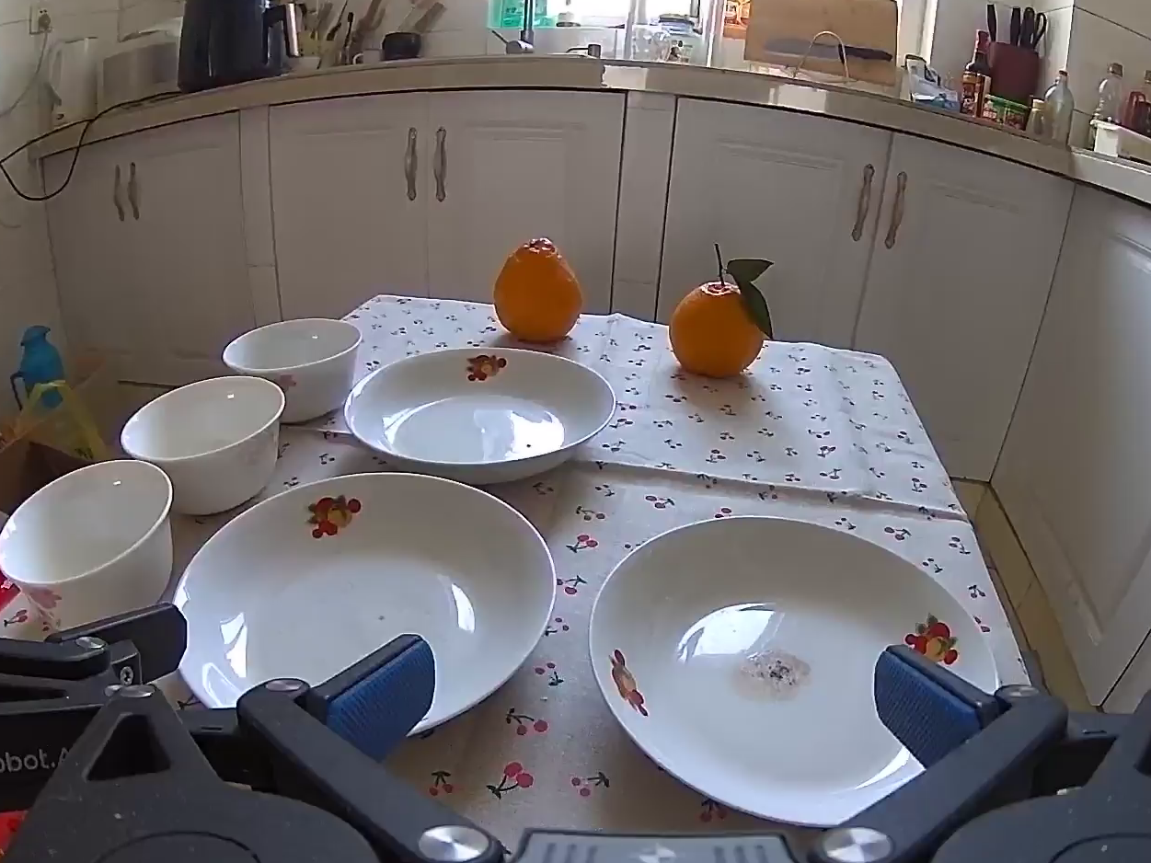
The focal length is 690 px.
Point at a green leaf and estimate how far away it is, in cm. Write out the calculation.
Location: (753, 298)
Edges: (743, 279), (772, 338)
Size in pixels = sqrt((772 - 743)^2 + (338 - 279)^2) = 66 px
Actual size ≈ 5.5 cm
Depth = focal length * actual size / size in pixels = 690 * 5.5 / 66 = 57.5 cm
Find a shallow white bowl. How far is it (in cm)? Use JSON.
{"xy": [738, 638], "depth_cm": 31.9}
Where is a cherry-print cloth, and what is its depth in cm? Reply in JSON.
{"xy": [815, 435], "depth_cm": 52.5}
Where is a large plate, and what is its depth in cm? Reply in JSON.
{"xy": [345, 564], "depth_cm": 33.2}
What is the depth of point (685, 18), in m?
1.32
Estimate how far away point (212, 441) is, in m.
0.39
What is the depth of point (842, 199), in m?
1.12
